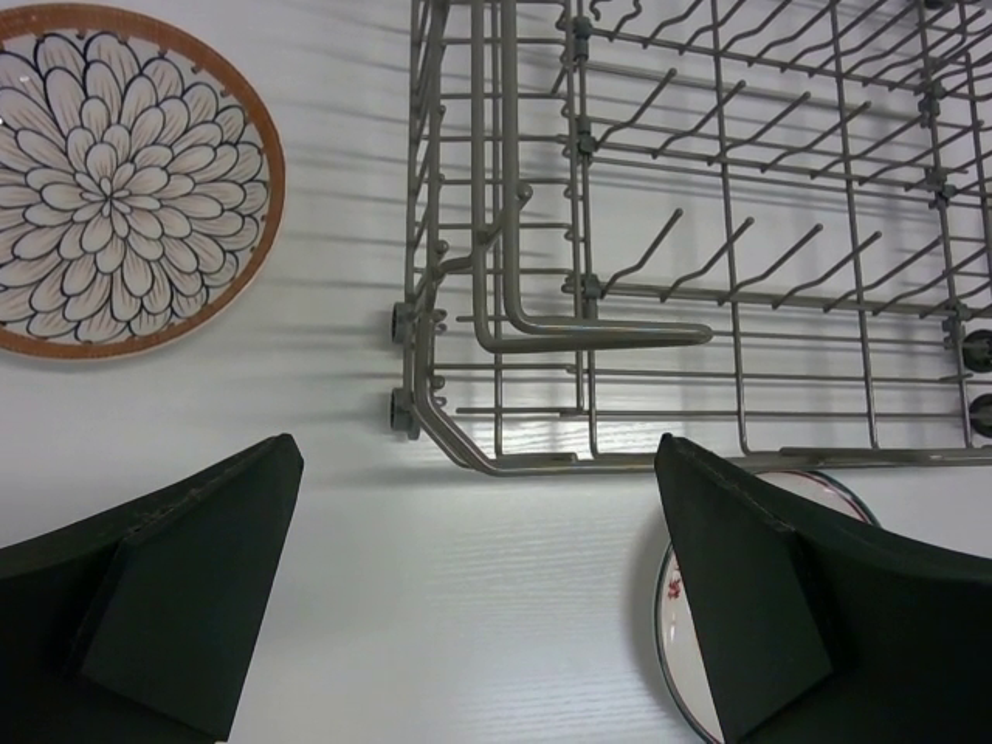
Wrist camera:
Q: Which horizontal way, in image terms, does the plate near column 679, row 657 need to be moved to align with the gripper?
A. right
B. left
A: B. left
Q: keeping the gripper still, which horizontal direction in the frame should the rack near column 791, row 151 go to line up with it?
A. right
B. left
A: B. left
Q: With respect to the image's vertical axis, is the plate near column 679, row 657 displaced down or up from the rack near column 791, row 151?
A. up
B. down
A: B. down
